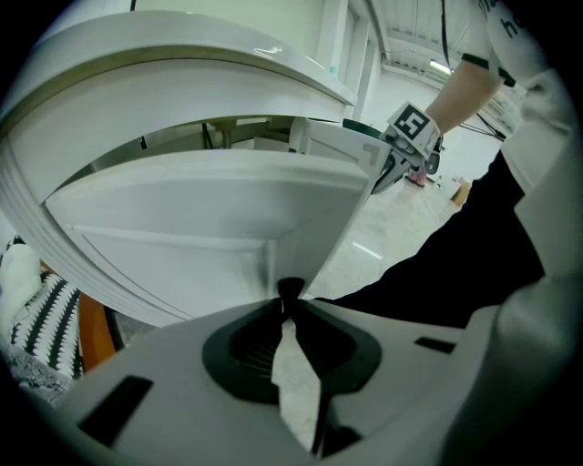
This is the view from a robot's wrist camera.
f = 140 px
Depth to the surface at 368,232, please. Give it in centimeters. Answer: Around 101.2 centimeters.
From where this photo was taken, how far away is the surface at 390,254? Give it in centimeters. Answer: Around 90.1 centimeters.
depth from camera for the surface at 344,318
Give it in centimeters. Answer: Around 7.0 centimeters.
